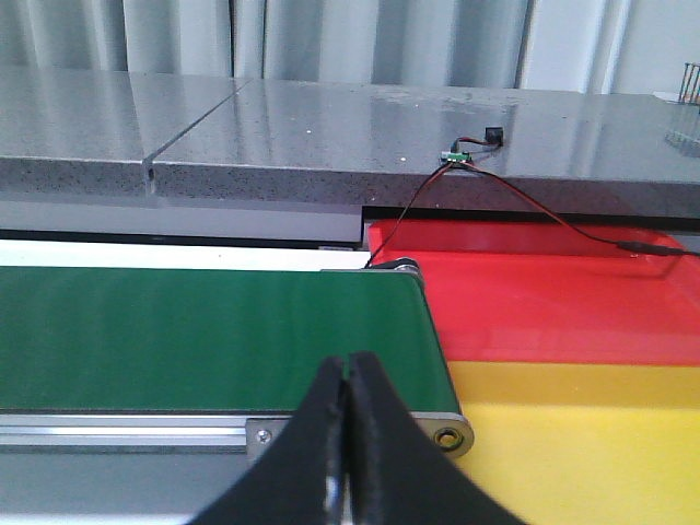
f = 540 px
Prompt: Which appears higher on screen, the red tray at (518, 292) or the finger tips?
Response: The red tray at (518, 292) is higher in the image.

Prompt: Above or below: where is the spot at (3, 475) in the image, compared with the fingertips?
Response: In the image, the spot at (3, 475) is below the fingertips.

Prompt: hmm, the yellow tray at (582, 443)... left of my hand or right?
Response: Hmm, right.

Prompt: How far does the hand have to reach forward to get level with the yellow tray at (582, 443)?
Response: I'd say 18.6 cm.

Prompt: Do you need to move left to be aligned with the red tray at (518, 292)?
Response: No

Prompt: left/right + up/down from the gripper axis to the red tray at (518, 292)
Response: Move 16.0 cm right and 15.0 cm down.

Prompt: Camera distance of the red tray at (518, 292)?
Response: 52.0 cm or so.

